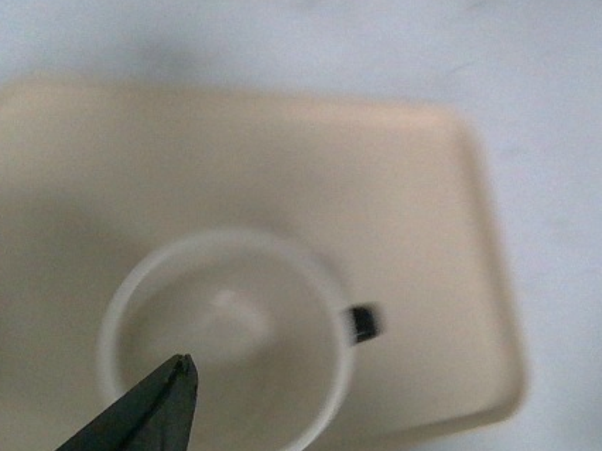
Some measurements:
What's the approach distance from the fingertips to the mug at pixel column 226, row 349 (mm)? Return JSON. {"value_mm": 149}
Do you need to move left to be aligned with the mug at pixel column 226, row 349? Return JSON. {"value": true}
